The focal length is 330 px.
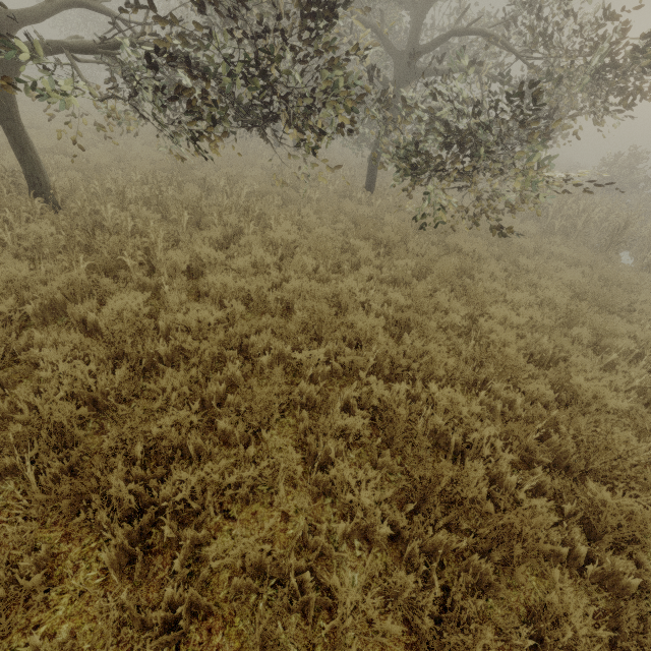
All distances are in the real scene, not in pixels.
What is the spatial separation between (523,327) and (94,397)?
266 inches

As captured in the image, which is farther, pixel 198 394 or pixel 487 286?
pixel 487 286

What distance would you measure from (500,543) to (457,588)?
28.9 inches

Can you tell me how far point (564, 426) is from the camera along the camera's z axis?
12.8ft

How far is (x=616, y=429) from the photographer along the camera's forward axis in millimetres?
4262

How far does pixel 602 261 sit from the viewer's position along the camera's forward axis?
412 inches

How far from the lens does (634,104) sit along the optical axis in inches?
294

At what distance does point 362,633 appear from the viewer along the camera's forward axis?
2.45m

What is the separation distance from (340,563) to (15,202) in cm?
803

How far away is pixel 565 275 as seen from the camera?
27.8ft

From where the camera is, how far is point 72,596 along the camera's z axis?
2.33 m

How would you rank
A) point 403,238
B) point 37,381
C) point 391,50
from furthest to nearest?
1. point 391,50
2. point 403,238
3. point 37,381

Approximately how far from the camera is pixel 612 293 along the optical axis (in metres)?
8.29

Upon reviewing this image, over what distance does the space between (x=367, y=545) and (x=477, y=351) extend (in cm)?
314

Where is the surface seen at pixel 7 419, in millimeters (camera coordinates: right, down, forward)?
(-3223, 954, 3301)

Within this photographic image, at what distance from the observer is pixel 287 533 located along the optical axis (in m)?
2.92

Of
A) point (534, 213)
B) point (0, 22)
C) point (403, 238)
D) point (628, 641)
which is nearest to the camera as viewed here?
point (628, 641)

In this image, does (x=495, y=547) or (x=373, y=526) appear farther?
(x=495, y=547)

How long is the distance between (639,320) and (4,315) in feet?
37.9

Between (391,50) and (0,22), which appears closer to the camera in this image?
(0,22)

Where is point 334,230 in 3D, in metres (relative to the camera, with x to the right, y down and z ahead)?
(0.24, -2.68, 9.19)

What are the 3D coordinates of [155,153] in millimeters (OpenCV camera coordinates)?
(-5946, -6017, 11359)

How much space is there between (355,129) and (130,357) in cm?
815
